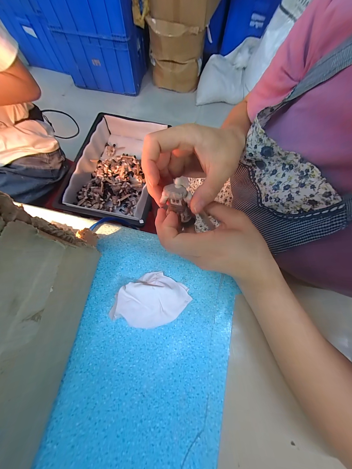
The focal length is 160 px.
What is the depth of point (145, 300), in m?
0.207
